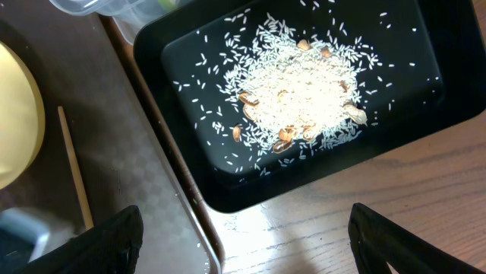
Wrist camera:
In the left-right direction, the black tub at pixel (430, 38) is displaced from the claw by 181 mm to the right.
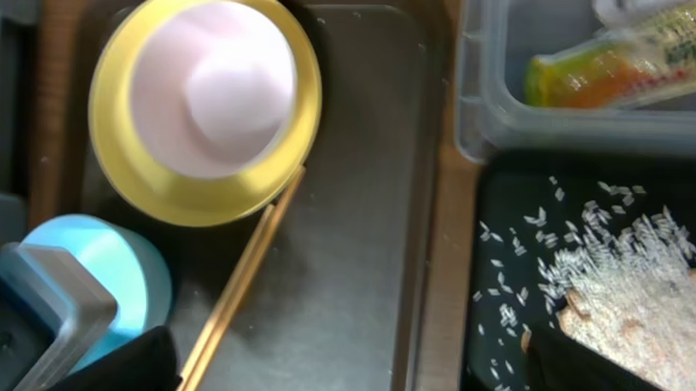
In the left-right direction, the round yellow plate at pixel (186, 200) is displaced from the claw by 123 mm to the left.
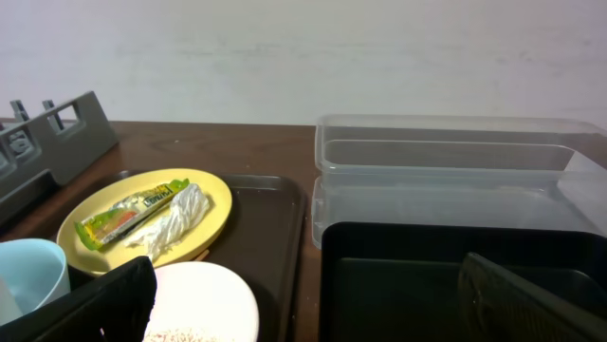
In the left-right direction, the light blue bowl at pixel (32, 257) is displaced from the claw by 242 mm to the left.
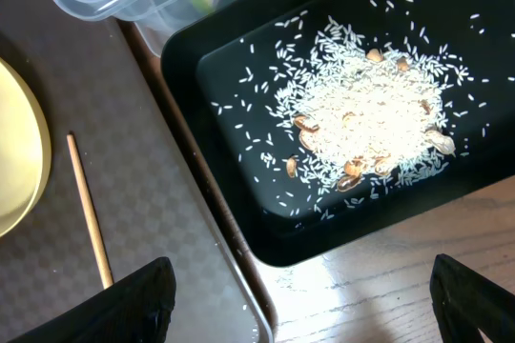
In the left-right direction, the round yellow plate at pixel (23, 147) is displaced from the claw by 242 mm to the left.
